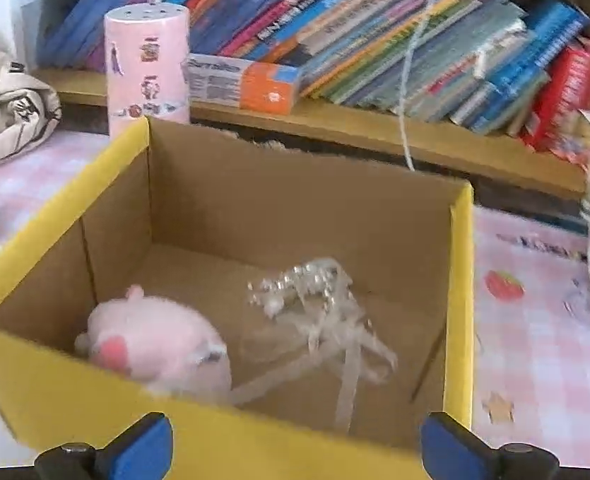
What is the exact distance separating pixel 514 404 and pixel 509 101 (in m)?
0.371

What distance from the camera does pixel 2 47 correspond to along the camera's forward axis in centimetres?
54.1

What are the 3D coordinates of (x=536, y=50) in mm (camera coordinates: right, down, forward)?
(269, -219, 525)

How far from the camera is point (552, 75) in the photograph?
538 millimetres

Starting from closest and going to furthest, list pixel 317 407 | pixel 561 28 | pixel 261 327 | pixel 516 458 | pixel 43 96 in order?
pixel 516 458, pixel 317 407, pixel 261 327, pixel 561 28, pixel 43 96

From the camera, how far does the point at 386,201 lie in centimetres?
36.1

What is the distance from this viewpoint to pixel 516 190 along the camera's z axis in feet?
1.857

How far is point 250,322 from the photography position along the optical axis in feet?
1.242

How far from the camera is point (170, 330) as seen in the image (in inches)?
10.68

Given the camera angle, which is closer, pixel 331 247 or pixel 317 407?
pixel 317 407

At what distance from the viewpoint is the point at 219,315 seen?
1.257 ft

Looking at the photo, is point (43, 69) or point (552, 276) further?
point (43, 69)

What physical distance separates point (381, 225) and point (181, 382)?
185 millimetres

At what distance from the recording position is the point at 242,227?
40.9 cm

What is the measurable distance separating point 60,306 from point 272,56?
0.405m

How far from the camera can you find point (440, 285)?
1.238ft

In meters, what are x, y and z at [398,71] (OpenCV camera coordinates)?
(0.117, -0.194, 0.573)

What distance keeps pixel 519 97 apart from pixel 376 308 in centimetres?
34.1

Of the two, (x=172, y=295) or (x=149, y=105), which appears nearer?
(x=172, y=295)

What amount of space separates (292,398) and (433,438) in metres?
0.212

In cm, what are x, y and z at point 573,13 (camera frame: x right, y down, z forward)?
(30.7, -26.1, 49.3)

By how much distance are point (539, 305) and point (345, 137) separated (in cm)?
26.6

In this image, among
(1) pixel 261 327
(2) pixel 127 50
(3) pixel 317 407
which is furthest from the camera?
(2) pixel 127 50
